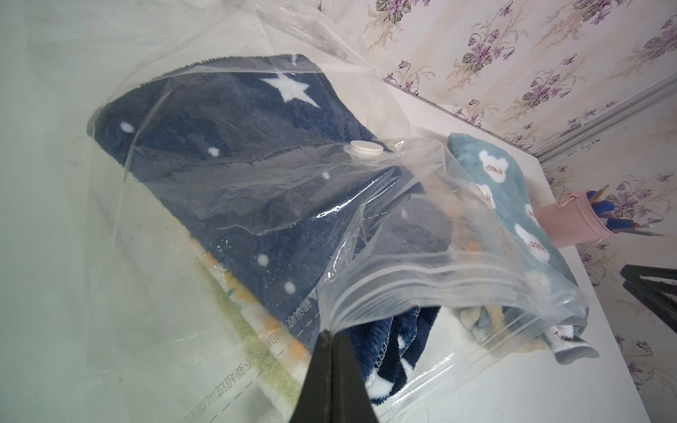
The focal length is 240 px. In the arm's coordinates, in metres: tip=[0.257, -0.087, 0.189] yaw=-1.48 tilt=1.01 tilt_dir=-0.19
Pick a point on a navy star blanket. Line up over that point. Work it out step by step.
Navy star blanket: at (238, 146)
Where the gripper would land: (263, 340)
Offset right in the image ~ -0.057 m
Offset up in the image ~ 0.156 m
Image right, in the arm's axes = (cos(yaw), sin(yaw)) = (cos(-1.48), sin(-1.48)) = (0.091, -0.996)
Image up, in the arm's axes = (-sin(yaw), cos(yaw)) = (0.996, 0.091)
Move = offset right * image right + offset up * image up = -0.057 * (0.091, -0.996) + 0.156 * (0.996, 0.091) = (0.150, 0.071) m
New position = tip + move = (0.257, -0.087) + (0.150, 0.071) = (0.407, -0.016) m
Distance to move = sqrt(0.150**2 + 0.071**2) = 0.166 m
Lined up before the move (within 0.02 m)? 0.166 >= 0.02, so no
